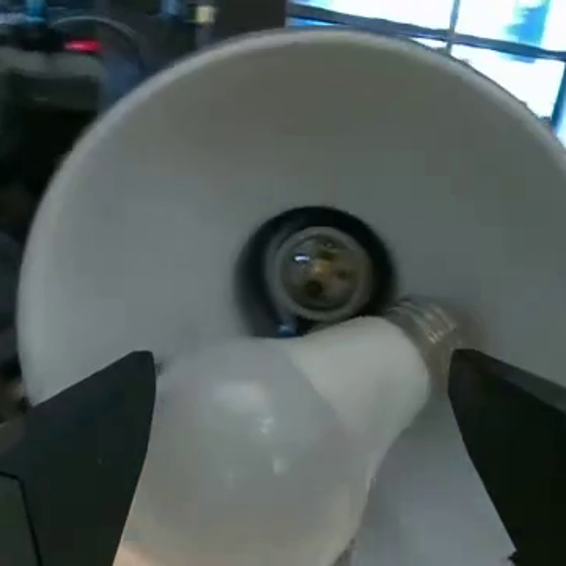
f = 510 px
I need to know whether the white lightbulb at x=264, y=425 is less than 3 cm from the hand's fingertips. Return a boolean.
True
